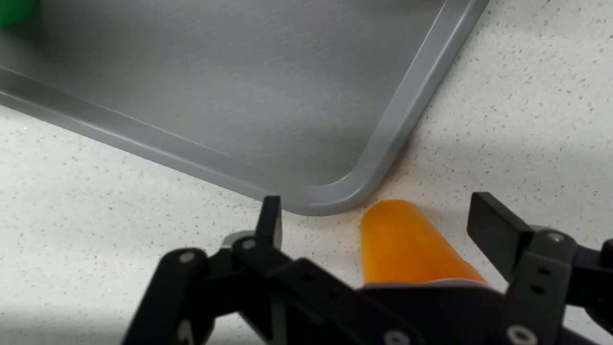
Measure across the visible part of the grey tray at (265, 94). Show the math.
True size ~ 29.3 cm
Edges: (12, 107), (424, 107)
Size in pixels = 424 - 12 = 412 px
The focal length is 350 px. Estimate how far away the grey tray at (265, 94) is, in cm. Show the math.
Distance = focal length * true size / size in pixels = 350 * 29.3 / 412 = 24.9 cm
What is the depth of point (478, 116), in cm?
27.2
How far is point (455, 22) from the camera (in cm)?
23.1
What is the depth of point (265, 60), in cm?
24.9
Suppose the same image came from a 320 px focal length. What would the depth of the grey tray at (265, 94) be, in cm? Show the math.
Distance = focal length * true size / size in pixels = 320 * 29.3 / 412 = 22.8 cm
